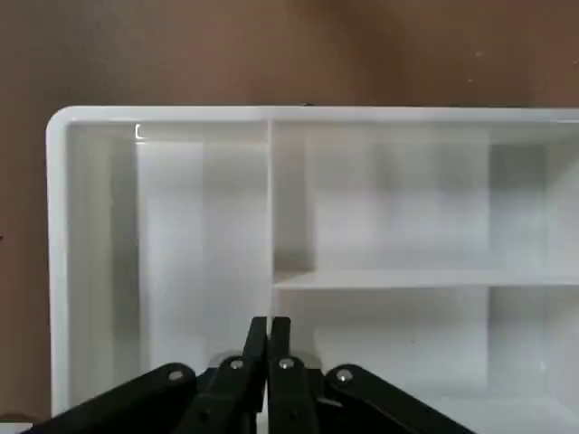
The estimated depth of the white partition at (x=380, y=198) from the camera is 17.7 cm.
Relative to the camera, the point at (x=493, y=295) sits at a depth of 18.1 cm.
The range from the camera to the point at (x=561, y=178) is 17.3 cm.
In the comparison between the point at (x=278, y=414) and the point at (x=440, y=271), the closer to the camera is the point at (x=278, y=414).
